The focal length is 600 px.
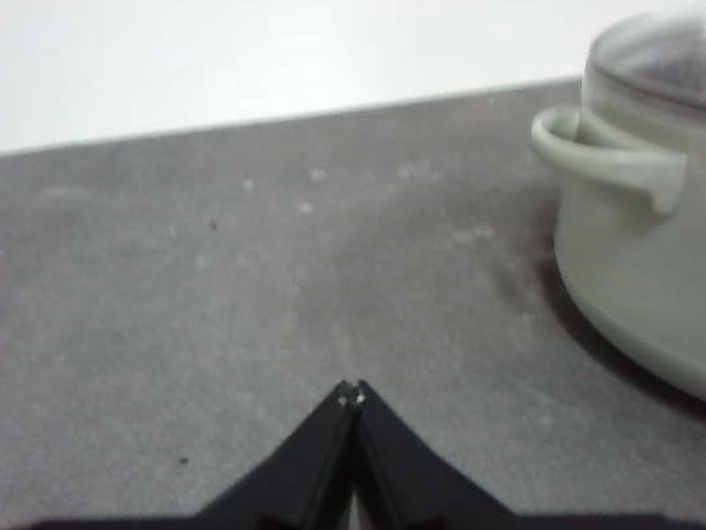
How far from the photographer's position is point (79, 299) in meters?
0.408

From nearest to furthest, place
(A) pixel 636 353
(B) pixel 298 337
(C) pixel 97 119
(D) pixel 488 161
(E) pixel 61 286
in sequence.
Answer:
(A) pixel 636 353
(B) pixel 298 337
(E) pixel 61 286
(D) pixel 488 161
(C) pixel 97 119

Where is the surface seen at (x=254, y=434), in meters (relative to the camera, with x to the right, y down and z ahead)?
(-0.047, 0.082, 0.287)

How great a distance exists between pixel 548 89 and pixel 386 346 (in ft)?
1.668

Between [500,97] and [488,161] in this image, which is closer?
[488,161]

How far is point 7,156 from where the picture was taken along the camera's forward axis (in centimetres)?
69.1

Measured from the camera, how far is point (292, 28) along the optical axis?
0.682 meters

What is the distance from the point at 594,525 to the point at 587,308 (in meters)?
0.259

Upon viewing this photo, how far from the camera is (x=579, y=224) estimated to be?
0.291m

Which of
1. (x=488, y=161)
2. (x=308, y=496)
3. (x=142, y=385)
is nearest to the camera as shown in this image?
(x=308, y=496)

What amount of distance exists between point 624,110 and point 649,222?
48 millimetres

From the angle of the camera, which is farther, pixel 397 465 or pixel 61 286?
pixel 61 286

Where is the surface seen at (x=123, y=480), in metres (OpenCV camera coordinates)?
(-0.104, 0.098, 0.271)

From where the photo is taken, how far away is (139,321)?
378 millimetres

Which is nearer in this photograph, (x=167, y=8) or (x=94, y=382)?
(x=94, y=382)

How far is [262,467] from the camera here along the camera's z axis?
9.1cm

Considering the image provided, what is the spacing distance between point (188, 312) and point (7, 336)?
0.113 meters

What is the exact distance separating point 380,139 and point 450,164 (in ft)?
0.345

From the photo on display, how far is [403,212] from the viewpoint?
18.85 inches

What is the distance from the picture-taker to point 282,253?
43.8cm

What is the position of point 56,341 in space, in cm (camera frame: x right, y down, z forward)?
(-18.1, 4.7, 36.7)

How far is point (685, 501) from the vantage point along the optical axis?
0.773ft

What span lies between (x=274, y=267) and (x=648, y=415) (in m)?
0.249
